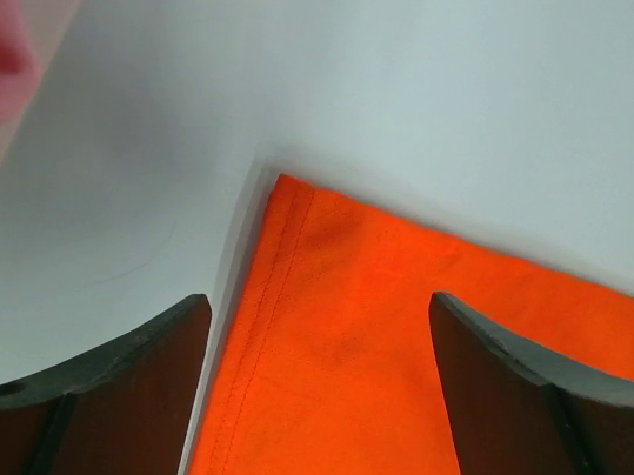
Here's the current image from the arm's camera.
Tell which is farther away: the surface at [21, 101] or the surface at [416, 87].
Comparing the surface at [416, 87] and the surface at [21, 101], the more distant object is the surface at [416, 87].

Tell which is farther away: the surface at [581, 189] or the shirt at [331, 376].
Comparing the shirt at [331, 376] and the surface at [581, 189], the more distant object is the surface at [581, 189].

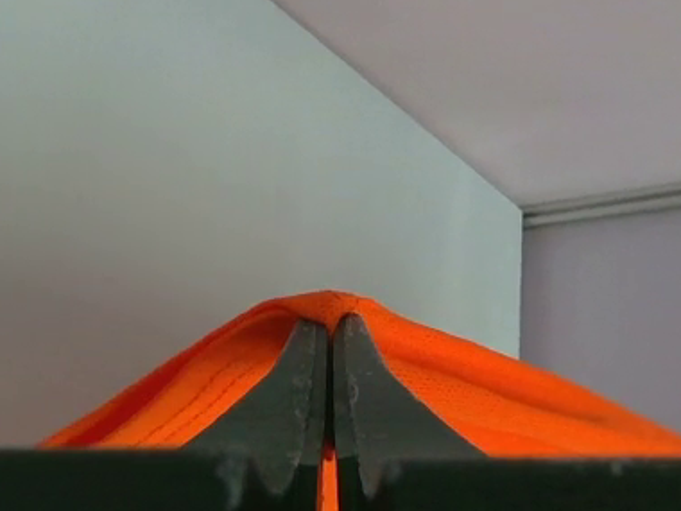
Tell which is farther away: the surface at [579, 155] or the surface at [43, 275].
Comparing the surface at [43, 275] and the surface at [579, 155], the more distant object is the surface at [579, 155].

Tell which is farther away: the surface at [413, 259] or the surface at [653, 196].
Comparing the surface at [653, 196] and the surface at [413, 259], the more distant object is the surface at [653, 196].

